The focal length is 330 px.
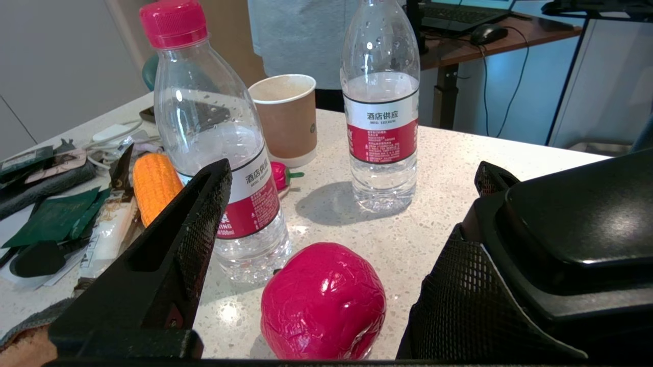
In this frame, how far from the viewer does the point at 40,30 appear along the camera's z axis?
130.7 cm

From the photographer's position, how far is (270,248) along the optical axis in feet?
0.871

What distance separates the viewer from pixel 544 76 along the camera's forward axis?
58.09 inches

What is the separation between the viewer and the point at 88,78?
4.877ft

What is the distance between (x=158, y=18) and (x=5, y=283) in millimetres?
321

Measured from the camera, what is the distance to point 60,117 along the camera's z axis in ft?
4.659

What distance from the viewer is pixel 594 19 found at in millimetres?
1075

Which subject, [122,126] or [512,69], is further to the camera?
[512,69]

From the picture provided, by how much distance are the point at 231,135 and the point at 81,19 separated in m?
1.730

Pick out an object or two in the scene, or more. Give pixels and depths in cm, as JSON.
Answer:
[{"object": "corn cob", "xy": [153, 185], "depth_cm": 33.7}, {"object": "paper cup", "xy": [285, 120], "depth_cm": 36.9}, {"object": "red apple", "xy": [324, 300], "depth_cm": 18.6}]

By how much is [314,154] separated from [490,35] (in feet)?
2.405

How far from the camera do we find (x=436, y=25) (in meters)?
0.987

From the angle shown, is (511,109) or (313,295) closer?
(313,295)

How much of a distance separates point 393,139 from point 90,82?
1.723 meters

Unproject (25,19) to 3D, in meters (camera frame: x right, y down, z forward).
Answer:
(-1.161, -0.652, 1.264)

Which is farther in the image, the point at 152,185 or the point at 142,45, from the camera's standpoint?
the point at 142,45

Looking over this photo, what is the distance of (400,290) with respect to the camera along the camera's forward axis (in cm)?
26.3

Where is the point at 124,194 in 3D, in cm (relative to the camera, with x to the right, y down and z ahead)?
(-22.2, 0.7, 36.0)
